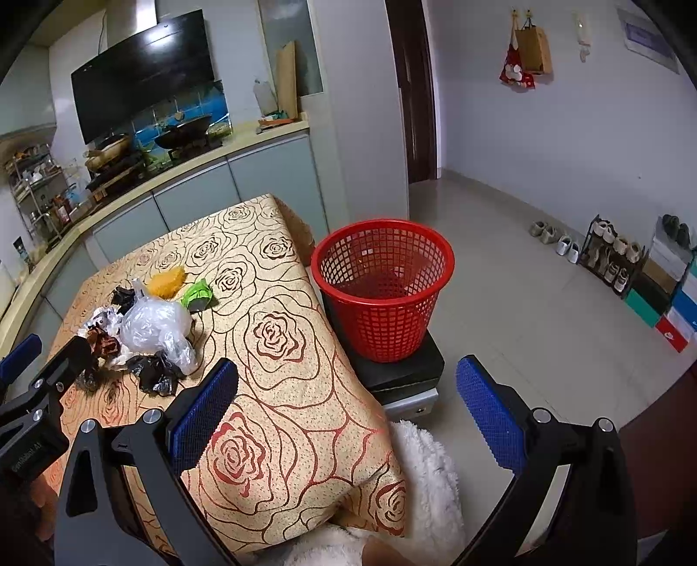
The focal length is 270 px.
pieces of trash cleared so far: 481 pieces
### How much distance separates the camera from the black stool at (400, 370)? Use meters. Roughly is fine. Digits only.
0.44

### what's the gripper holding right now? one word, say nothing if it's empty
nothing

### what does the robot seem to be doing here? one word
cleaning

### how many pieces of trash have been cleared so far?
481 pieces

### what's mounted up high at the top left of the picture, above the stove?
a big black flat screen or panel

